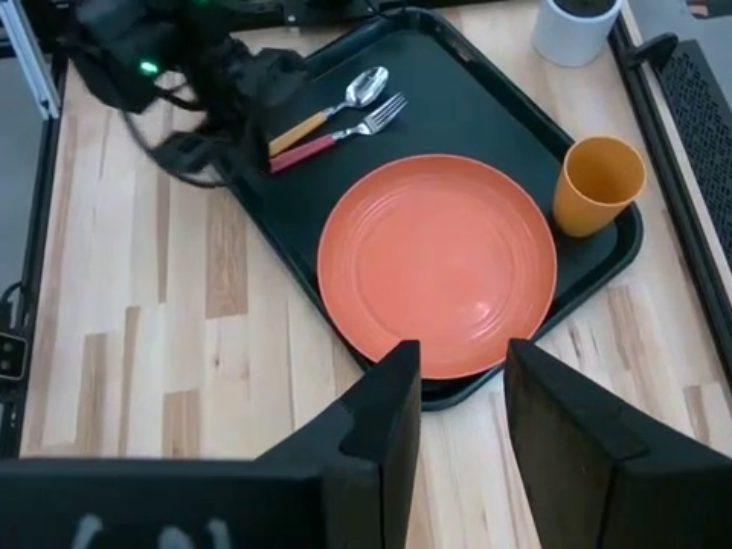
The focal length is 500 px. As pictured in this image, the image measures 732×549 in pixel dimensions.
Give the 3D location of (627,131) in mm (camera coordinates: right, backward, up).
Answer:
(329, -592, 179)

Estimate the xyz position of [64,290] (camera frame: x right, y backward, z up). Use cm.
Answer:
(-34.2, -59.2, -1.8)

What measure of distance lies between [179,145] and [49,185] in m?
0.265

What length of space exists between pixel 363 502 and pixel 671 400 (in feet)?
1.794

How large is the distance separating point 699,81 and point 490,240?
73.4cm

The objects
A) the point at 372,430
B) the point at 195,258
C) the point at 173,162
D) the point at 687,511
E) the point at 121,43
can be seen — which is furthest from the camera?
the point at 195,258

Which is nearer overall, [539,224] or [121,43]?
[121,43]

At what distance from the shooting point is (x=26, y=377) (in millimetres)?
556

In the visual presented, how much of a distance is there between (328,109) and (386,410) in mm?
618

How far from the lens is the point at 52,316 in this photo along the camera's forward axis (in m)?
0.582

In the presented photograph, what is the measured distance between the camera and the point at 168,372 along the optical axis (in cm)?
54.6

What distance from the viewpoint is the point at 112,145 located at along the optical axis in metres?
0.659

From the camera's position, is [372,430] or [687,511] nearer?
[687,511]

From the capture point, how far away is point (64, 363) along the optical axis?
56.1 cm

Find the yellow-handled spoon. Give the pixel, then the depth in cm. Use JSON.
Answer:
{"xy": [328, 112], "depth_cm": 63.8}

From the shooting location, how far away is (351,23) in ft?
2.283

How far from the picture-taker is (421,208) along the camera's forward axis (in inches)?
22.55

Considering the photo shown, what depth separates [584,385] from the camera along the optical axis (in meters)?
0.078
